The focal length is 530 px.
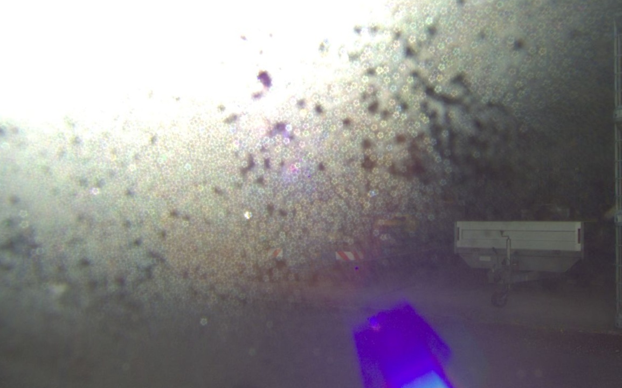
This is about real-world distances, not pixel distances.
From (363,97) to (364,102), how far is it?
47 cm

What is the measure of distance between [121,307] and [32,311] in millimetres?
1212

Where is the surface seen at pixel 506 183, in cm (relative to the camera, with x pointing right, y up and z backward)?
(760, 39, -2034)

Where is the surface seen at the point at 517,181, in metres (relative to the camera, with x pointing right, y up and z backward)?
(7.94, 0.46, -20.14)

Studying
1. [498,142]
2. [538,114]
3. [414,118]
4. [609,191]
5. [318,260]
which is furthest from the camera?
[498,142]

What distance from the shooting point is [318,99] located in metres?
17.3

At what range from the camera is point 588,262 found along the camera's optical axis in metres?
8.60

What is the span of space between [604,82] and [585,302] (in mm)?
8811

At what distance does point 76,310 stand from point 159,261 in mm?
3277

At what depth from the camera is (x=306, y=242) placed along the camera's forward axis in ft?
31.3

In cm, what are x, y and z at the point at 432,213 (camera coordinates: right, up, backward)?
(263, -40, -1137)

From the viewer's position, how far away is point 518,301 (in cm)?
781

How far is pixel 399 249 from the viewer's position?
33.1ft

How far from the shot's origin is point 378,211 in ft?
38.5

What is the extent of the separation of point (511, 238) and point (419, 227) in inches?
165

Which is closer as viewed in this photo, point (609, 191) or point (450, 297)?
point (450, 297)

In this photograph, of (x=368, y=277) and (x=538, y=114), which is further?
(x=538, y=114)

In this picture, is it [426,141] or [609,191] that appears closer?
[609,191]

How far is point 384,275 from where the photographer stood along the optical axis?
1093 centimetres

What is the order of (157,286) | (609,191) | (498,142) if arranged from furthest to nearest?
(498,142) > (609,191) > (157,286)

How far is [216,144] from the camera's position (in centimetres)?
2488

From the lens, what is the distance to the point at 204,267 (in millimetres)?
11019

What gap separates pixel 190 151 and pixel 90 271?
16.9m
